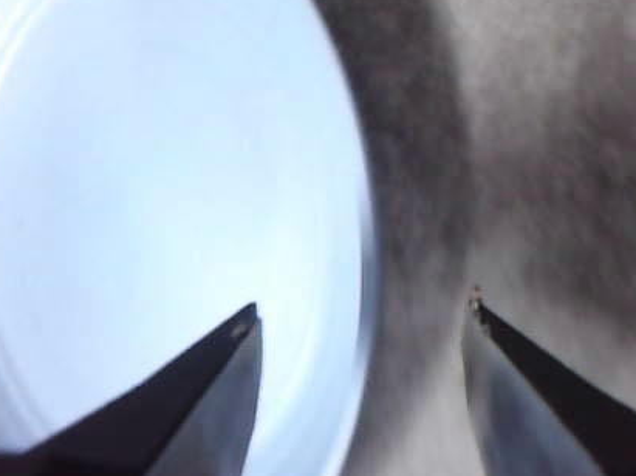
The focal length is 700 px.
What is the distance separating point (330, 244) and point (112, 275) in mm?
81

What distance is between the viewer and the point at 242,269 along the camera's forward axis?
187 millimetres

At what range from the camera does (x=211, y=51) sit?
7.35 inches

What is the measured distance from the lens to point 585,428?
3.38 inches

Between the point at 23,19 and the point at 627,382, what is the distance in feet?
0.67

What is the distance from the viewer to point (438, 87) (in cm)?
15.7

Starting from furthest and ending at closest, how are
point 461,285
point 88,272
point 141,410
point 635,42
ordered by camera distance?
1. point 88,272
2. point 461,285
3. point 635,42
4. point 141,410

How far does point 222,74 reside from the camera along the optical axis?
7.29 inches

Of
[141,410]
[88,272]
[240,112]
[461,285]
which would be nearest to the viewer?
[141,410]

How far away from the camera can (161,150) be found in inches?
7.91

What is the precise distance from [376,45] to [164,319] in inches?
3.86

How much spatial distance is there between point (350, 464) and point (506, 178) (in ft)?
0.28

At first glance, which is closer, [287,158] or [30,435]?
[287,158]

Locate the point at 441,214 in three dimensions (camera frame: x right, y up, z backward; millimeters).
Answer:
(29, 6, -160)

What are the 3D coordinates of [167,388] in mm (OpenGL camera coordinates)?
(-20, -20, -98)

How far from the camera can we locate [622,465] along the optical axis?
0.252 feet

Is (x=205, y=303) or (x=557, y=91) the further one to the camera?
(x=205, y=303)

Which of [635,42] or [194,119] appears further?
[194,119]

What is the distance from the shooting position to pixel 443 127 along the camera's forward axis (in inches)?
6.20

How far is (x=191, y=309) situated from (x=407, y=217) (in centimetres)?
7.0

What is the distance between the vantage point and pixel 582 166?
0.14 metres

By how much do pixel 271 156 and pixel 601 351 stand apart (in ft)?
0.30

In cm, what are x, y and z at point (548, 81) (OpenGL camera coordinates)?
(4.8, 3.3, -14.2)
